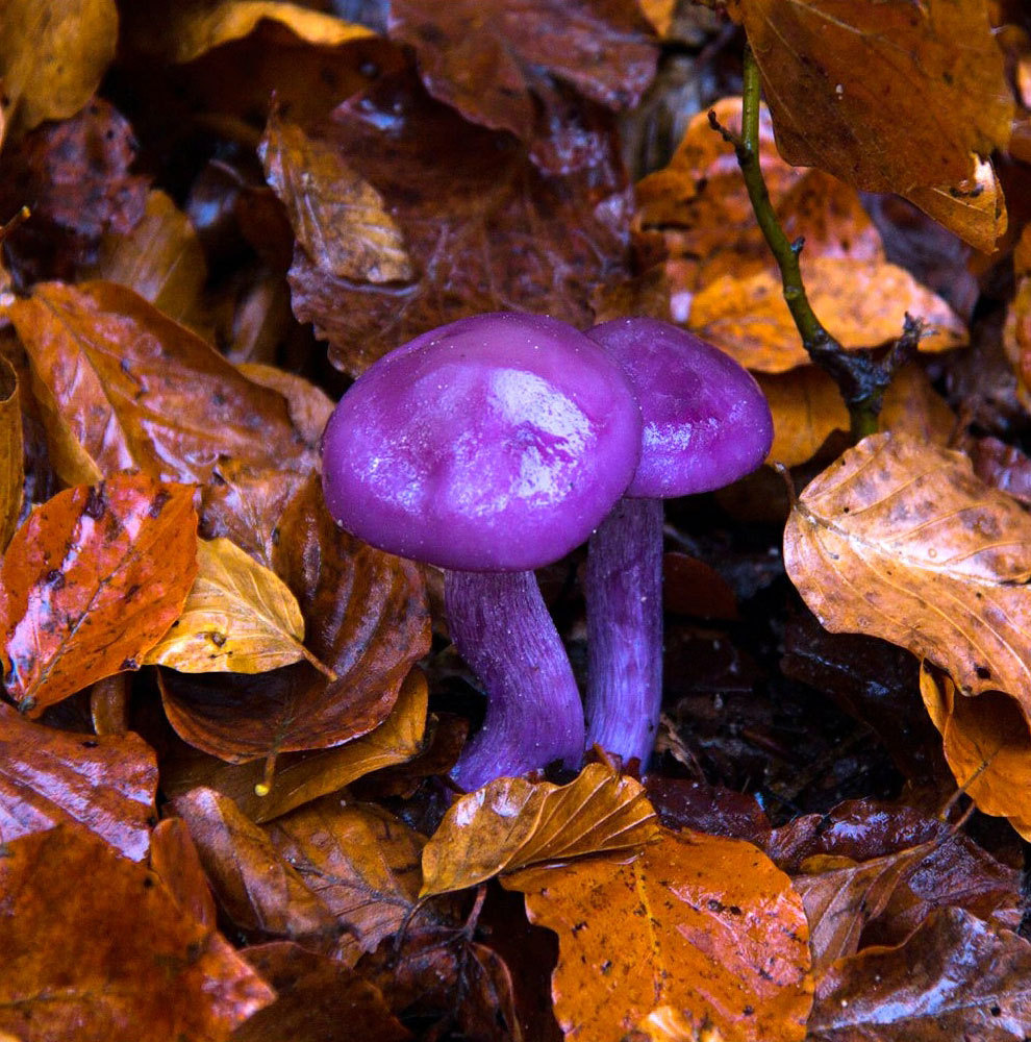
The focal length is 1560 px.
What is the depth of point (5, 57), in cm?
33.6
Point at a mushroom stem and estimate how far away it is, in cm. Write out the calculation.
Position in the image: (625, 628)
Edge pixels: (623, 758), (627, 497)
Apparent size = sqrt((627 - 623)^2 + (758 - 497)^2) = 261 px
Actual size ≈ 5.2 cm
Depth = focal length * actual size / apparent size = 1560 * 5.2 / 261 = 31.1 cm
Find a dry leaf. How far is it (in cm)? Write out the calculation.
Position in the image: (835, 305)
Edge pixels: (687, 320), (948, 305)
Apparent size = sqrt((948 - 687)^2 + (320 - 305)^2) = 261 px
Actual size ≈ 6.4 cm
Depth = focal length * actual size / apparent size = 1560 * 6.4 / 261 = 38.3 cm
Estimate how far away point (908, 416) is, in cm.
37.4
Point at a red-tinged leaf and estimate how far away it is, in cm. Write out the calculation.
Position in the image: (144, 391)
Edge pixels: (15, 324), (308, 468)
Apparent size = sqrt((308 - 15)^2 + (468 - 324)^2) = 326 px
Actual size ≈ 6.8 cm
Depth = focal length * actual size / apparent size = 1560 * 6.8 / 326 = 32.5 cm
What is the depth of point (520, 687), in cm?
29.9
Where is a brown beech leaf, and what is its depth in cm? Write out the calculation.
Position in the image: (461, 225)
Edge pixels: (296, 250), (627, 219)
Apparent size = sqrt((627 - 296)^2 + (250 - 219)^2) = 332 px
Actual size ≈ 8.0 cm
Depth = focal length * actual size / apparent size = 1560 * 8.0 / 332 = 37.6 cm
